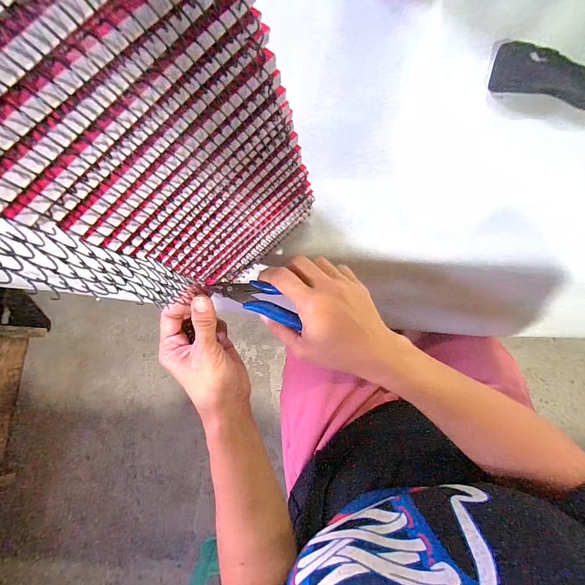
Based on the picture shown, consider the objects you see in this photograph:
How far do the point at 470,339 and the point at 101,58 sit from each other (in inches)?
20.43

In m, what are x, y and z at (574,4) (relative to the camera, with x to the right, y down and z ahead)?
(0.333, -0.338, 0.369)

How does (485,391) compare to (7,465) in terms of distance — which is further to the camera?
(7,465)

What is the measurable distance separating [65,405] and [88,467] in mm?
229

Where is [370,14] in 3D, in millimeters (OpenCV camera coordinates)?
(95, -330, 389)

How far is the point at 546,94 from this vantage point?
33.4 centimetres

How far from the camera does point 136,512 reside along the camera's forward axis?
1057 mm

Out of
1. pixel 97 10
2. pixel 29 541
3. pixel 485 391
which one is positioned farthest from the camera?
pixel 29 541

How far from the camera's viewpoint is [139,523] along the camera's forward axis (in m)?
1.053

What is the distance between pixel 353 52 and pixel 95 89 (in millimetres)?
366

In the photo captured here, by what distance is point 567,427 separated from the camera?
98.6 cm

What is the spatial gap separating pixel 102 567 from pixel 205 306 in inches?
50.77

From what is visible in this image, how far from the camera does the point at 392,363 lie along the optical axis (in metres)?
0.258

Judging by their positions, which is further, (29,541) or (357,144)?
(29,541)

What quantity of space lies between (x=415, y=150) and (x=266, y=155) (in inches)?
8.07

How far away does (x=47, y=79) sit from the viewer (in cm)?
10.0

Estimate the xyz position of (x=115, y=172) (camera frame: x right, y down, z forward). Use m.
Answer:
(-0.075, -0.051, 0.144)

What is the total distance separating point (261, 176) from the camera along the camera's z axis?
231 millimetres

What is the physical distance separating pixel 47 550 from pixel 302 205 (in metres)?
1.456

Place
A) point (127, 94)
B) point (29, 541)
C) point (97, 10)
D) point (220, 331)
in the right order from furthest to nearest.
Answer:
point (29, 541) > point (220, 331) > point (127, 94) > point (97, 10)

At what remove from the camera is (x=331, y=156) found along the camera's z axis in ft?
1.175

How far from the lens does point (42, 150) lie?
0.372 ft

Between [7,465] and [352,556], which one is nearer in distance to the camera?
[352,556]
